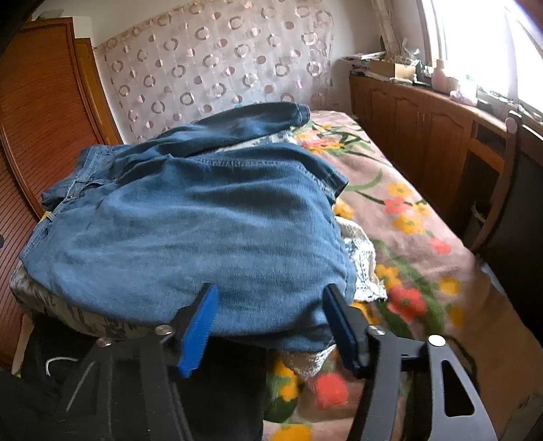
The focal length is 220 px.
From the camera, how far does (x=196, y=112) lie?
6.019ft

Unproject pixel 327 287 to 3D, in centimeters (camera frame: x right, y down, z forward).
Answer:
(2.8, 3.3, 10.2)

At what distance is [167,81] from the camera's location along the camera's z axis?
158.2 centimetres

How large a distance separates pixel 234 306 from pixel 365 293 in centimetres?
12.0

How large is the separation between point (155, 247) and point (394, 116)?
1711 millimetres

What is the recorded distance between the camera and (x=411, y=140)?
119.5 cm

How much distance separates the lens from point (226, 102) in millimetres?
1808

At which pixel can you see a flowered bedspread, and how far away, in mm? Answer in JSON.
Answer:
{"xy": [412, 223], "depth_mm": 220}

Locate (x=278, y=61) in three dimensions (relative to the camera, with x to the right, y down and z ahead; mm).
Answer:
(62, -1437, 1582)

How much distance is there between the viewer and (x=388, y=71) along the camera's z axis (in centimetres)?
117.4

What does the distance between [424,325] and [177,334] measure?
0.596 ft

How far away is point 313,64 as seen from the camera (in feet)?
5.267

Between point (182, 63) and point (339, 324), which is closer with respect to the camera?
point (339, 324)

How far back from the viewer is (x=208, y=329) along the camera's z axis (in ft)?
0.277

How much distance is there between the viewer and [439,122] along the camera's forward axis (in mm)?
858

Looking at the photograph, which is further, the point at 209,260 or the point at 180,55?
the point at 180,55

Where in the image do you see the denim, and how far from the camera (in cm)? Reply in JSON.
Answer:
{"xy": [201, 240], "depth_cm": 13.3}

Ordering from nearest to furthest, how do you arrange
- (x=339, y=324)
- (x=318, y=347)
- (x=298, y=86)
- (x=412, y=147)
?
1. (x=339, y=324)
2. (x=318, y=347)
3. (x=412, y=147)
4. (x=298, y=86)

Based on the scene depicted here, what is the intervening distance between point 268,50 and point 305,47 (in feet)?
1.076
